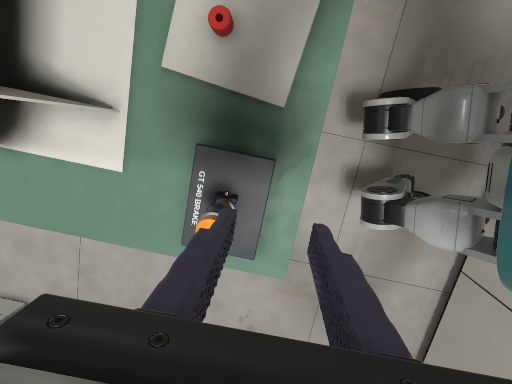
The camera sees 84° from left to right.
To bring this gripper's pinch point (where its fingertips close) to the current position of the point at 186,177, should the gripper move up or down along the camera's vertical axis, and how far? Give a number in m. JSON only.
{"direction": "up", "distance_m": 0.049}

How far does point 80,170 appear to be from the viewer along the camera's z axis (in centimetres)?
41.7

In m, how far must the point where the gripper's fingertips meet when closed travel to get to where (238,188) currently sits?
0.191

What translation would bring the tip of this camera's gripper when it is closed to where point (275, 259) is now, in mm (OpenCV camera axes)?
(18, 74, 225)

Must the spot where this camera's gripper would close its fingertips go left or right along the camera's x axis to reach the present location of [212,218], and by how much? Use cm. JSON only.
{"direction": "left", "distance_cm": 5.7}

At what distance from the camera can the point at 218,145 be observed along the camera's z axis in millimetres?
396

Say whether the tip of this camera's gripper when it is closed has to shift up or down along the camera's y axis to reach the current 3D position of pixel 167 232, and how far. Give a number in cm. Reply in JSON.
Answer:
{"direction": "down", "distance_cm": 3.3}

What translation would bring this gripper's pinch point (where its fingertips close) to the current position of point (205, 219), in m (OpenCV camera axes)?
(-0.064, 0.000, 0.085)

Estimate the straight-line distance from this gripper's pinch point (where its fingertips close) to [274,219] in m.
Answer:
0.211

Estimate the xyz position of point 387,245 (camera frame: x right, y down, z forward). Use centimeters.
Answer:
(60.0, 24.4, 129.5)

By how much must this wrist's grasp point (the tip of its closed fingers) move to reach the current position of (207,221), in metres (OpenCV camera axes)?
(-0.062, 0.002, 0.085)

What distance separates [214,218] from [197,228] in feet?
0.066

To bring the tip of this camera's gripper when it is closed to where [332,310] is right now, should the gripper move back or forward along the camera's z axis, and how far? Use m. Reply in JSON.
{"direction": "back", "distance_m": 0.081}

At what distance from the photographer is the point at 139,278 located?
1.410 meters

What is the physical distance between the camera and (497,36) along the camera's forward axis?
107.8cm

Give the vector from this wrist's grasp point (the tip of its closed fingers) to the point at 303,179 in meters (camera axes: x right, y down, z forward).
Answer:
(0.055, -0.046, 0.194)

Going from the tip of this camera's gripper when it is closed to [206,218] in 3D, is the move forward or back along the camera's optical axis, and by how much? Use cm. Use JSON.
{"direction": "forward", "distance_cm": 8.8}

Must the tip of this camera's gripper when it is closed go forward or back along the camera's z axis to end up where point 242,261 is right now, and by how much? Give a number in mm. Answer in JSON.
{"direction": "forward", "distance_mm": 229}
